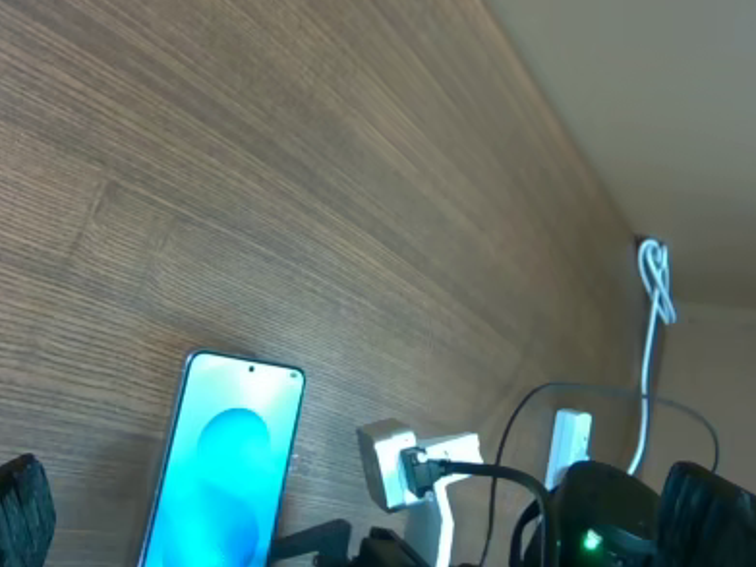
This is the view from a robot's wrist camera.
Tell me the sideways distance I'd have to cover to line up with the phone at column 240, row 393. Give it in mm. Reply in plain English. About 65 mm to the left, I think.
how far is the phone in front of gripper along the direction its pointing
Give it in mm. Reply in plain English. Looks like 196 mm.
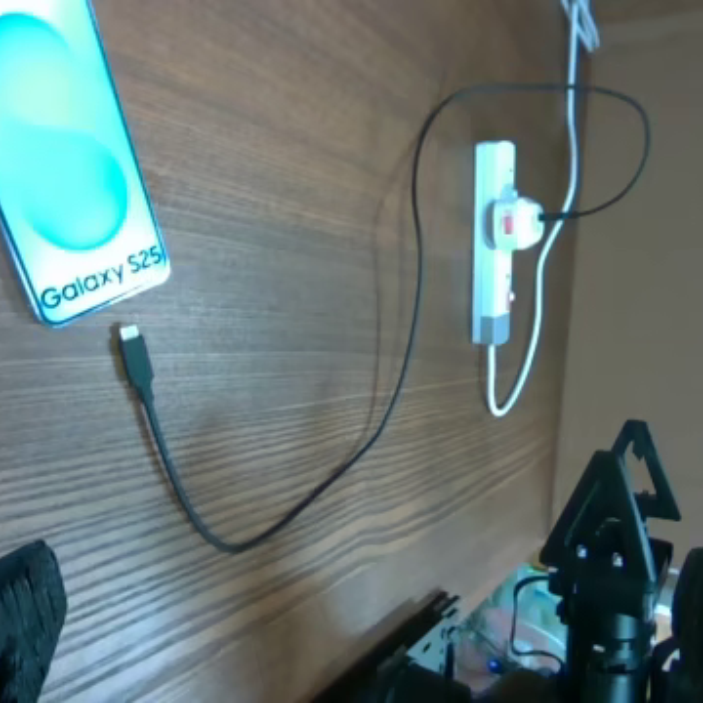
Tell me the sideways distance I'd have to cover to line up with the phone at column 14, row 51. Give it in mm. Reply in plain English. About 140 mm to the left, I think.
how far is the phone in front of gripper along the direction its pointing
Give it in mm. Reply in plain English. Looks like 199 mm.
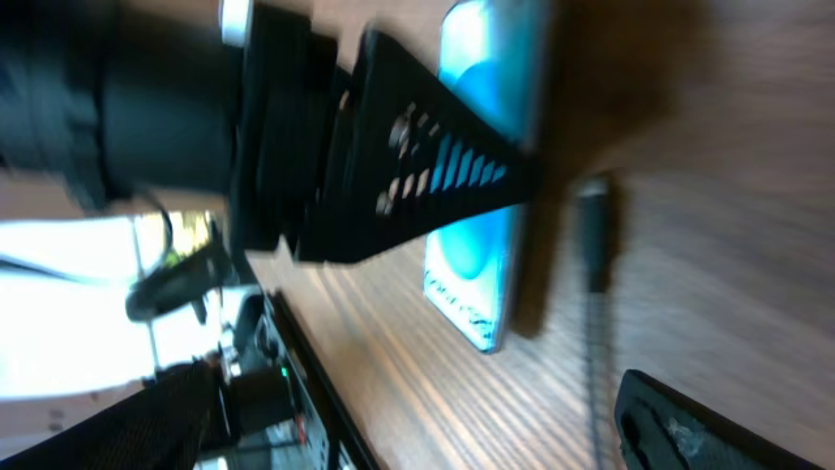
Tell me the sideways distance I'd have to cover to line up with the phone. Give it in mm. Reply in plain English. About 31 mm to the right, I think.
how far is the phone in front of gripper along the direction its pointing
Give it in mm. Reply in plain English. Looks like 109 mm.
